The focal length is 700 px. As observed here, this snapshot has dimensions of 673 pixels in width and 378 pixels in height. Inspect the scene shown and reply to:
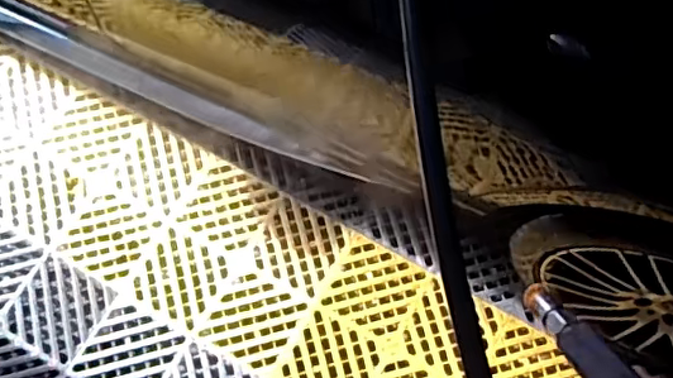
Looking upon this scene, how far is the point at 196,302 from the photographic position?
5.448ft

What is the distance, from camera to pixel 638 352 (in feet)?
5.087

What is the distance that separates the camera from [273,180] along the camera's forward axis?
1746mm

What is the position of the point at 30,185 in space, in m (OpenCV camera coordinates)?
(-0.753, -0.008, 1.761)

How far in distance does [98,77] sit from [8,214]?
15.71 inches

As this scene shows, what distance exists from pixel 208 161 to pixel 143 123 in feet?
0.646

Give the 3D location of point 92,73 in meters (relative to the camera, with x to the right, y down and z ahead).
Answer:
(-0.593, -0.279, 1.743)

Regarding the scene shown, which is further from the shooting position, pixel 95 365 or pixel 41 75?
pixel 41 75

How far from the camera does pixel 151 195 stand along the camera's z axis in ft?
5.760

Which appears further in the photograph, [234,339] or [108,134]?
[108,134]

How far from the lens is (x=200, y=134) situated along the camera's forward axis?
1.792 m

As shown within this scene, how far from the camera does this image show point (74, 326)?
5.427 ft

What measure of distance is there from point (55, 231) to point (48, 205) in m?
0.069

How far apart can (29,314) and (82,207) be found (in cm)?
27.9

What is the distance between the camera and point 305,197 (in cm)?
173.4

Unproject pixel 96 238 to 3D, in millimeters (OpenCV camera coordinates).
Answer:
(-582, 121, 1726)

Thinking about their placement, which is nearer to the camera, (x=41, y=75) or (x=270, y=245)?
(x=270, y=245)

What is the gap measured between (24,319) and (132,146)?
0.486 metres

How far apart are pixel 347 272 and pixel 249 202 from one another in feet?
0.988

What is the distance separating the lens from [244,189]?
176.4 centimetres

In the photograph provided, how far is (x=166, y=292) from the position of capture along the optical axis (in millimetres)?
1676
